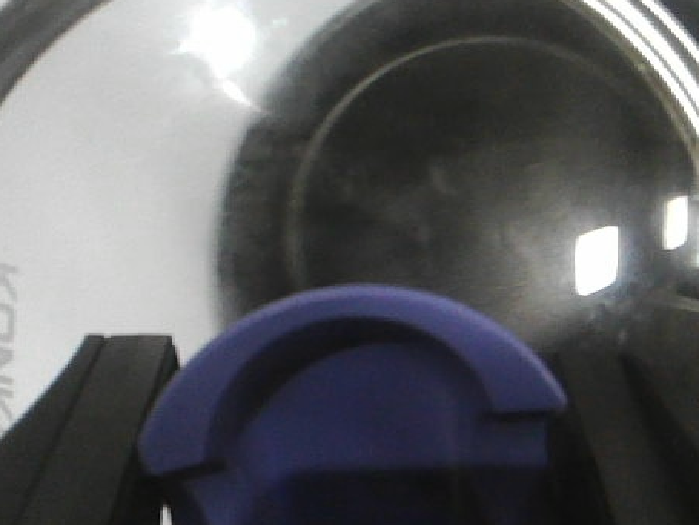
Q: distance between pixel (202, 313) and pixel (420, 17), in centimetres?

13.8

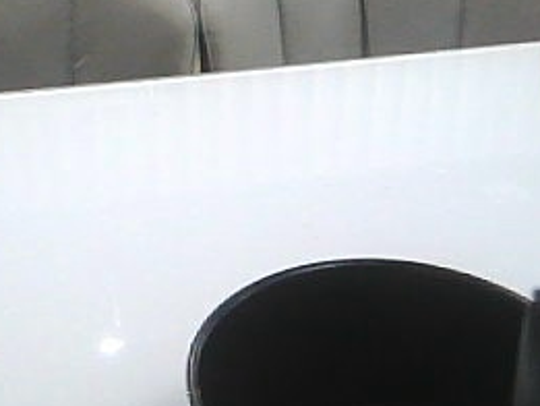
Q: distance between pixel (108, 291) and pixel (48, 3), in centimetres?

60.0

